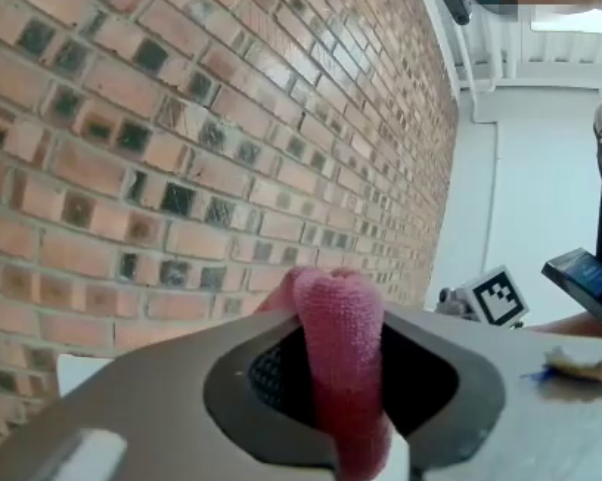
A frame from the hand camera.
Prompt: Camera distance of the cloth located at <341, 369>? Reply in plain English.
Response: About 8.2 centimeters.

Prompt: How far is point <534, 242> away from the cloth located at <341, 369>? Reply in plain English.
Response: Roughly 179.3 centimeters.

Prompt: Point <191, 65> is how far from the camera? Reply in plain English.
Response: Maybe 29.6 centimeters.

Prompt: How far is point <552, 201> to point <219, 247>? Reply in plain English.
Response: My estimate is 190.7 centimeters.

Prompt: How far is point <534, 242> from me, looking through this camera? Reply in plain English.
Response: 100.4 centimeters or so.

